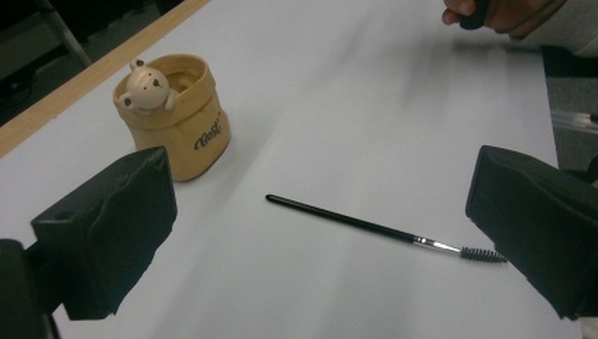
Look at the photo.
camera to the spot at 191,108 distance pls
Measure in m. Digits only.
0.233
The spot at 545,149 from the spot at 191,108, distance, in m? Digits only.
0.291
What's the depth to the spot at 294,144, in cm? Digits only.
28.9
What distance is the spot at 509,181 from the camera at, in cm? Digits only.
6.8
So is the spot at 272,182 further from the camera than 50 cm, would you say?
Nope
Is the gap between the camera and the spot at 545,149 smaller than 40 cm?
Yep
